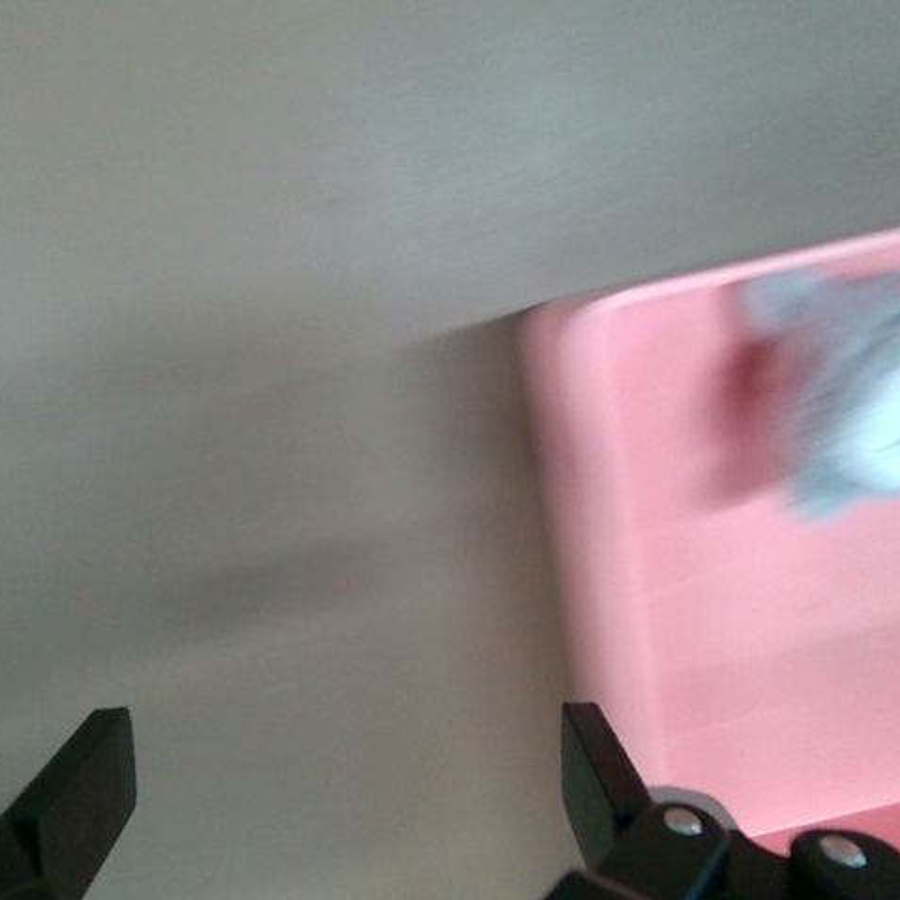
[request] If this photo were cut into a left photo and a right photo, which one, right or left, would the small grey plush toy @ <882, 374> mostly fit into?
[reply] Right.
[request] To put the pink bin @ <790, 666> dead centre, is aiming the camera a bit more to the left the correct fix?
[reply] No.
